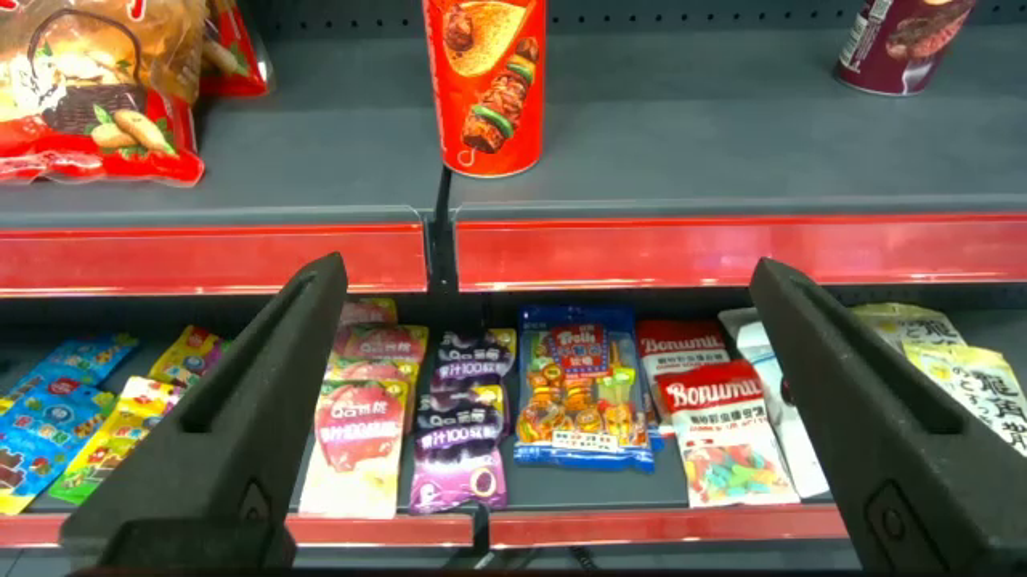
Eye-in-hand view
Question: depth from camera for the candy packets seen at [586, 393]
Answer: 651 mm.

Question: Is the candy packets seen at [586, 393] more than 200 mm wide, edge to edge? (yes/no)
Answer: No.

